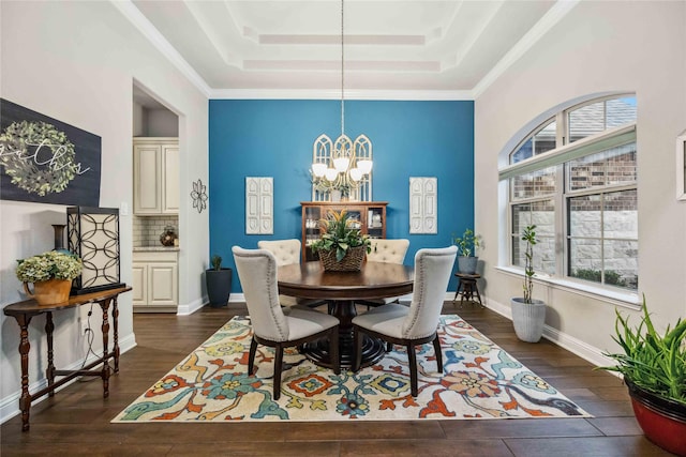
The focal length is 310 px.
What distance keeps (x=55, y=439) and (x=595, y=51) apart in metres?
4.53

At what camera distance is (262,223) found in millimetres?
4711

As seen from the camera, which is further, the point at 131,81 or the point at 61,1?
the point at 131,81

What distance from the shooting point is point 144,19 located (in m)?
3.05

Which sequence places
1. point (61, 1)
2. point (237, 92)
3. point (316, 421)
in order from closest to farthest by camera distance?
point (316, 421)
point (61, 1)
point (237, 92)

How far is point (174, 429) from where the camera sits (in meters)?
1.77

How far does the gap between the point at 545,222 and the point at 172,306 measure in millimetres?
4635

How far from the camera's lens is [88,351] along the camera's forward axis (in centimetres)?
246

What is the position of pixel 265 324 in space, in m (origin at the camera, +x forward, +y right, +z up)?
(2.08, -0.52, -0.64)

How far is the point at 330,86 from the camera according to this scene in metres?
4.56

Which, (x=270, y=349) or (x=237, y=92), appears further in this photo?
(x=237, y=92)

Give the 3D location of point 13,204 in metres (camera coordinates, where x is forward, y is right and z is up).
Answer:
(1.88, -1.98, 0.14)

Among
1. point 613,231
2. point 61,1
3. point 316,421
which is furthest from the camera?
point 613,231

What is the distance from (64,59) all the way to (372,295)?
275 centimetres

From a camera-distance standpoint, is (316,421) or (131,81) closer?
(316,421)

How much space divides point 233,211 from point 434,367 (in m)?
3.55

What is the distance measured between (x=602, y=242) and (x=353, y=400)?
2.52 metres

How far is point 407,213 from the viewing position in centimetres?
475

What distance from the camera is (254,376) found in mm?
2375

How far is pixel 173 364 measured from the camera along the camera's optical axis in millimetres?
2598

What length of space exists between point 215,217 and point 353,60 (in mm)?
2951

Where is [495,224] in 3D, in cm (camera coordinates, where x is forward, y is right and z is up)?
(418, 204, 6)

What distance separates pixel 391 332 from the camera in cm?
214
